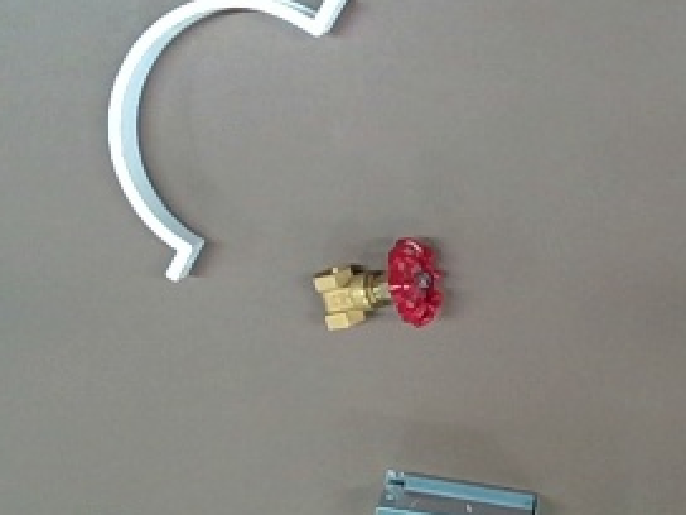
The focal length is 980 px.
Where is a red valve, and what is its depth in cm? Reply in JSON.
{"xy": [414, 261], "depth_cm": 56.9}
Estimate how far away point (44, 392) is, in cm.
63.3
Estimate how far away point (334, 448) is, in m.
0.628
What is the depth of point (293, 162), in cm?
59.8
